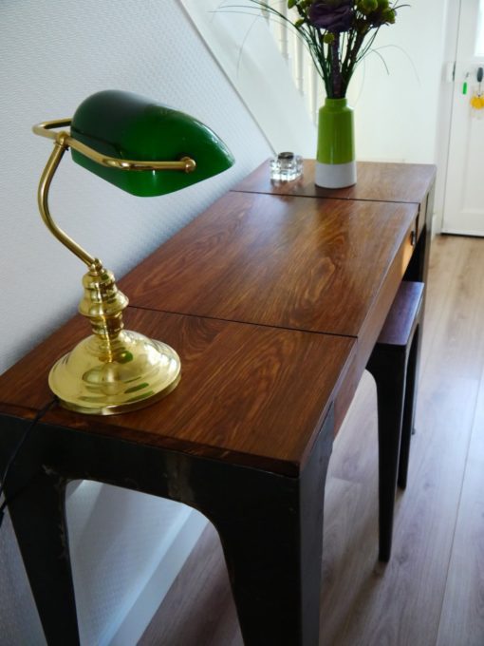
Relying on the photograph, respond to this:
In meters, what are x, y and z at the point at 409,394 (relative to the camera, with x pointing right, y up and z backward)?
(0.43, -0.18, -1.65)

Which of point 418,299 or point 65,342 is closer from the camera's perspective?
point 65,342

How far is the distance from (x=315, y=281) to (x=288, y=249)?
151mm

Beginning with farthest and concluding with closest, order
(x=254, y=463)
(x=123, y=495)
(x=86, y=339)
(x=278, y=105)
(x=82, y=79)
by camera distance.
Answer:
1. (x=278, y=105)
2. (x=123, y=495)
3. (x=82, y=79)
4. (x=86, y=339)
5. (x=254, y=463)

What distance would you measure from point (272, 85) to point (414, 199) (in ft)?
2.22

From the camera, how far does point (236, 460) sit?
724mm

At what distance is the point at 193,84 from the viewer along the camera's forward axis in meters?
1.45

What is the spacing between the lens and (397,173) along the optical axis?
5.23 feet

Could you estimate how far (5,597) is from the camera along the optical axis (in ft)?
3.37

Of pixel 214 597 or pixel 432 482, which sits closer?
pixel 214 597

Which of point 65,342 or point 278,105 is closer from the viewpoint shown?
point 65,342

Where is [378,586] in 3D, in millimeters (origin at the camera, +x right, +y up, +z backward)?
(321, -620, -1508)

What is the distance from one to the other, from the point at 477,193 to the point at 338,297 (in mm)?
2612

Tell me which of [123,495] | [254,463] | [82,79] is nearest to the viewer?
[254,463]

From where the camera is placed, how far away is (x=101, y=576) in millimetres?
1289

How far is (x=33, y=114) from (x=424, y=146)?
103 inches

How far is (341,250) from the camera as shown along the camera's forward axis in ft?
3.94

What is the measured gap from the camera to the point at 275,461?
2.32 ft

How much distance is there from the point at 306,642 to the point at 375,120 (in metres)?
2.84

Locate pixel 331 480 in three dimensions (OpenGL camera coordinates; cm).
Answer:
(26, -45, -183)

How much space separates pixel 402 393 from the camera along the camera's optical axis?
53.0 inches

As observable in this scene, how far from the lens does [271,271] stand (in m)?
1.15

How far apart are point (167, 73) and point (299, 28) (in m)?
0.32
